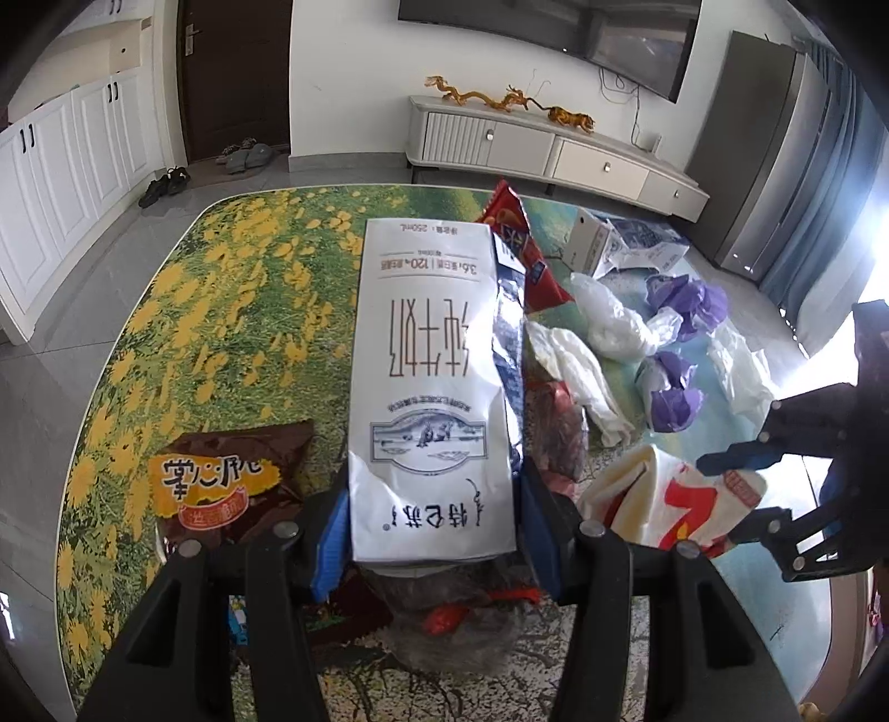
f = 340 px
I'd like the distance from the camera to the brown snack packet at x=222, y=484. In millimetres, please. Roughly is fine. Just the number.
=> 103
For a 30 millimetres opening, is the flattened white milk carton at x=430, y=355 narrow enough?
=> no
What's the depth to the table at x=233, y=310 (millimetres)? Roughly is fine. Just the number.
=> 193
